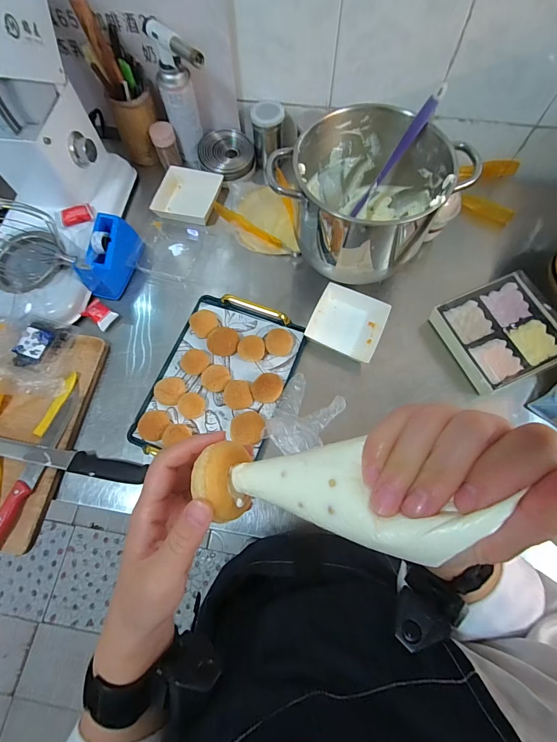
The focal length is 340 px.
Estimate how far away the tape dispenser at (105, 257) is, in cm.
66.1
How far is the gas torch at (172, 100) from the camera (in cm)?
68.6
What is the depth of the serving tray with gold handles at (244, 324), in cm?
59.6
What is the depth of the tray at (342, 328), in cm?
63.6
